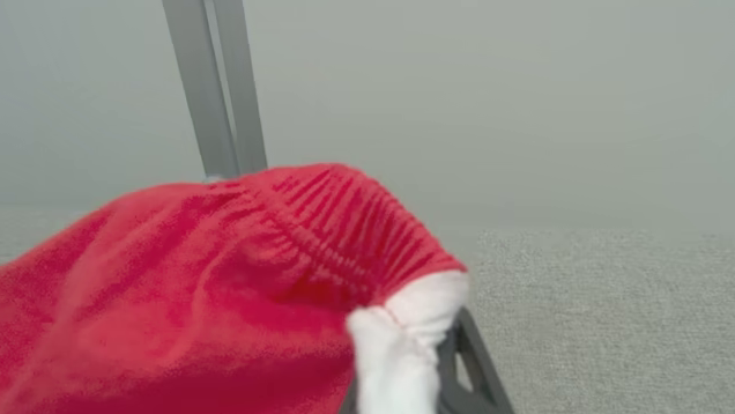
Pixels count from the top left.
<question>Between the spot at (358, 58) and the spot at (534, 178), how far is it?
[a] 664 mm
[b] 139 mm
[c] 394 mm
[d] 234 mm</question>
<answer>[d]</answer>
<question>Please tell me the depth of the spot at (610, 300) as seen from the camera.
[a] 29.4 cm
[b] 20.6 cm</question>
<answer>[a]</answer>
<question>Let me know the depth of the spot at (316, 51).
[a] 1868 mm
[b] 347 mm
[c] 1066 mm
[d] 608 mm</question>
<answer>[d]</answer>
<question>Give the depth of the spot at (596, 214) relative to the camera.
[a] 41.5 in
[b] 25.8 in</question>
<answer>[b]</answer>
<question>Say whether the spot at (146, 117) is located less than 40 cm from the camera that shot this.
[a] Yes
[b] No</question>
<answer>[b]</answer>
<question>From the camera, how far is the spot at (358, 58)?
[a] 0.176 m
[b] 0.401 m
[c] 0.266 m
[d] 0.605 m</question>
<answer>[d]</answer>
